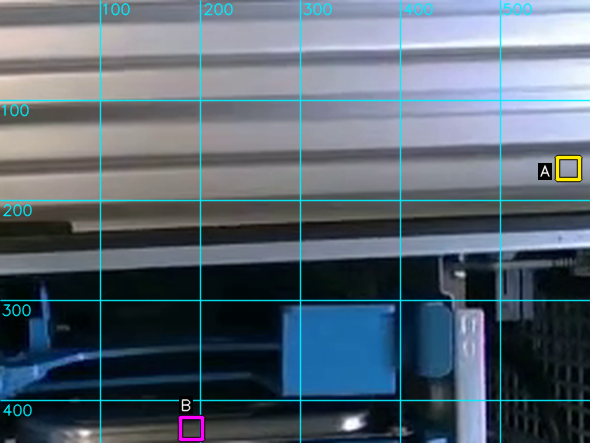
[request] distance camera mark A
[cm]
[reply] 40.3 centimeters
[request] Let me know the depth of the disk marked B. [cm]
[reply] 20.6 centimeters
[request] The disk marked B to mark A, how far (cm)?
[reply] 25.0 centimeters
